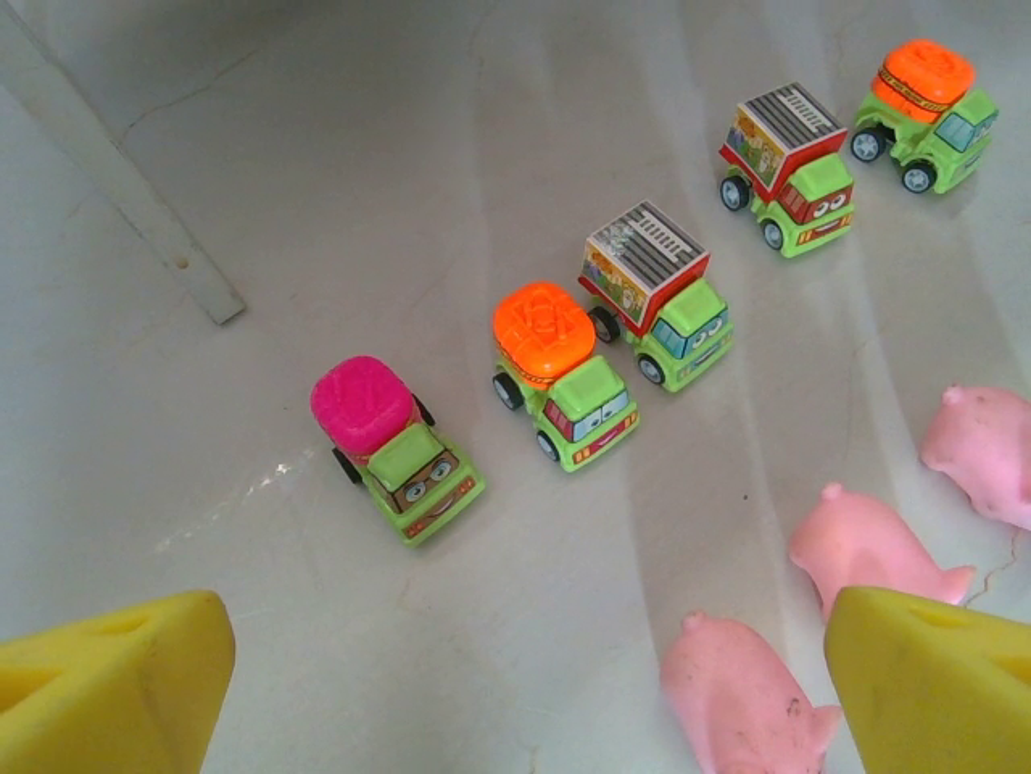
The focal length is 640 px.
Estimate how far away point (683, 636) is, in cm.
15.7
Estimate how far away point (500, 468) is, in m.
0.200
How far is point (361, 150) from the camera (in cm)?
26.6
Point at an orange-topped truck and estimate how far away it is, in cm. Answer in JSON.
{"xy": [577, 402], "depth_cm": 17.8}
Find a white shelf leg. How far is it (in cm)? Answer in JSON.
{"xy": [34, 76], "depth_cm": 14.2}
